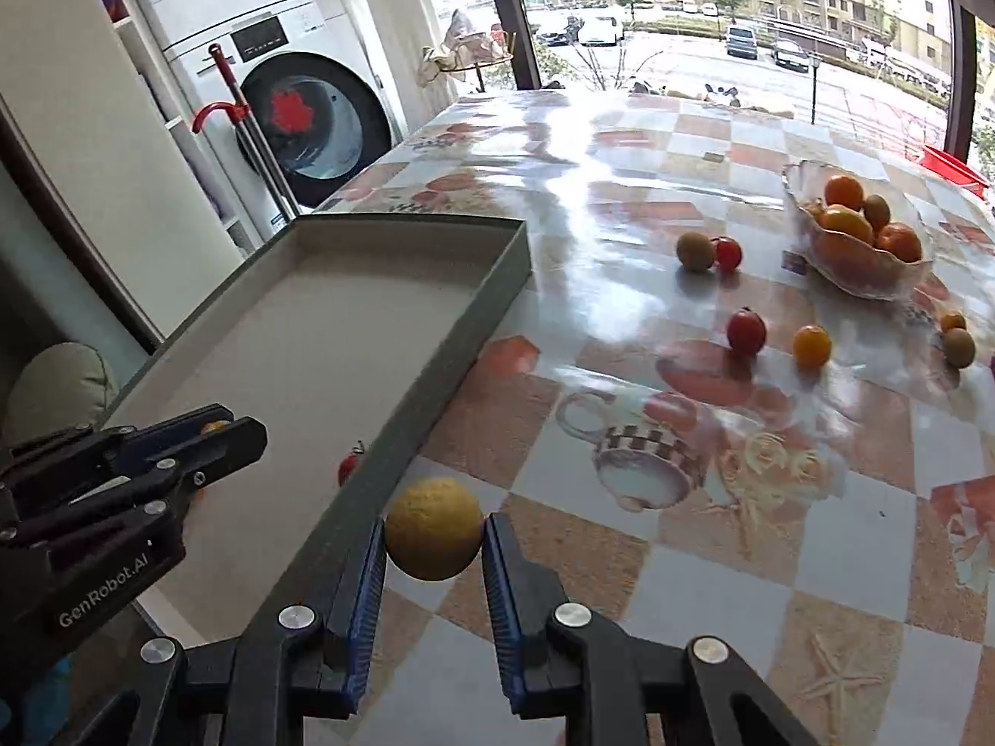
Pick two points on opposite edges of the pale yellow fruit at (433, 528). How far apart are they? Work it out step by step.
Actual size ≈ 2.6 cm
Opposite edges: (433, 478), (433, 581)
Size in pixels = 581 - 478 = 103 px
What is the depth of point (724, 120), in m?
0.380
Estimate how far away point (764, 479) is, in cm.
16.4
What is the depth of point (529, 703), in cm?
6.0
